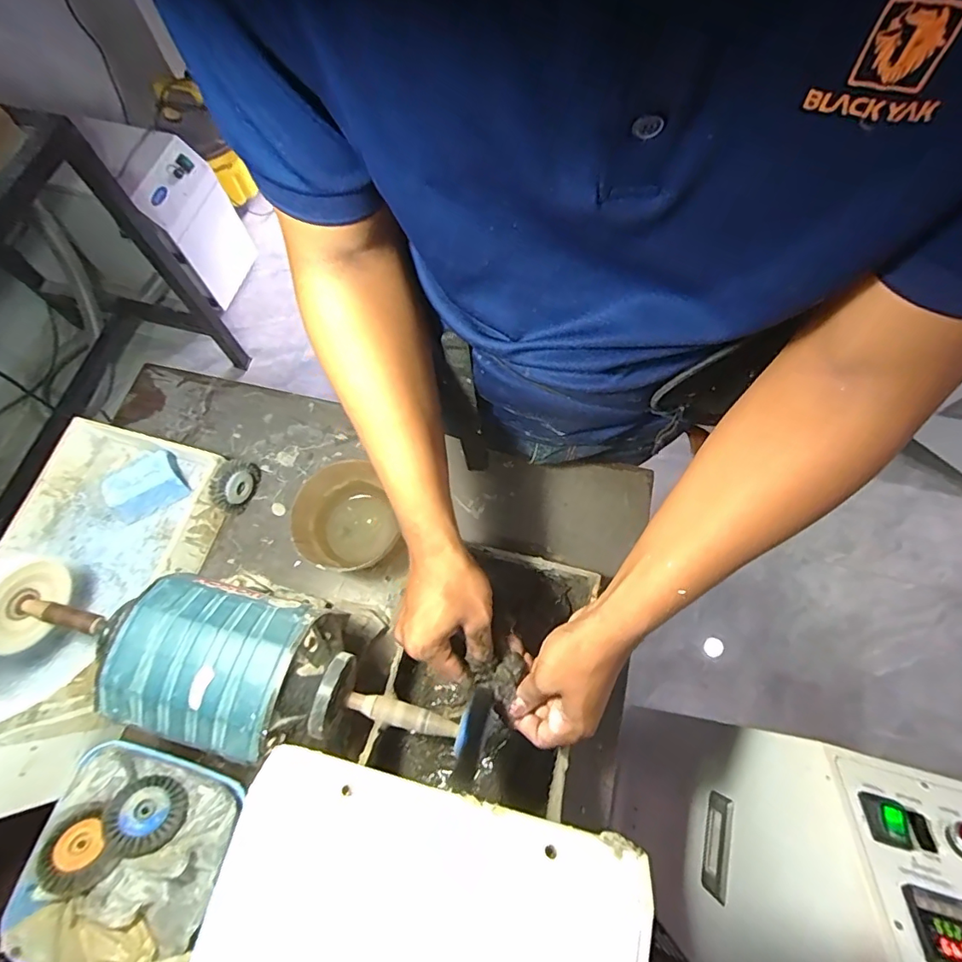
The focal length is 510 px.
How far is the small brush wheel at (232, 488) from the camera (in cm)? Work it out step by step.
Endpoints: (235, 460), (235, 510)
Real span ≈ 6.1 cm
Apparent span = 510 - 460 = 50 px
Distance = focal length * real span / apparent span = 510 * 6.1 / 50 = 62.2 cm
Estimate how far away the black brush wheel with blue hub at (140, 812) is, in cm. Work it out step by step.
Endpoints: (103, 815), (187, 815)
Real span ≈ 7.8 cm
Apparent span = 187 - 103 = 84 px
Distance = focal length * real span / apparent span = 510 * 7.8 / 84 = 47.4 cm
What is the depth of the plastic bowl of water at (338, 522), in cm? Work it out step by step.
Endpoints: (345, 460), (345, 572)
Real span ≈ 12.8 cm
Apparent span = 572 - 460 = 112 px
Distance = focal length * real span / apparent span = 510 * 12.8 / 112 = 58.3 cm
